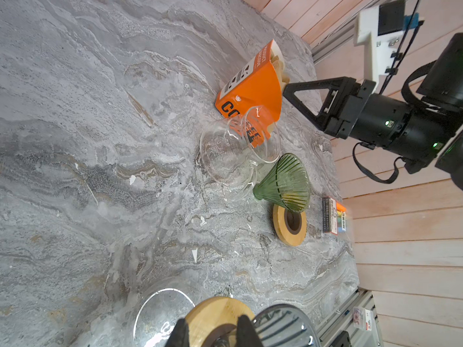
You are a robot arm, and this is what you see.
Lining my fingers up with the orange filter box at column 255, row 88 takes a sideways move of 2.8 inches right.
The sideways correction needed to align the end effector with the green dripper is 5.7 inches right.
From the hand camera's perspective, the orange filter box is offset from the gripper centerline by 3.3 inches up.
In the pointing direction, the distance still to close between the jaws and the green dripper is 12.7 inches.
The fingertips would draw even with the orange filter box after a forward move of 12.6 inches.
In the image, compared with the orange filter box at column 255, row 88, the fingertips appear lower.
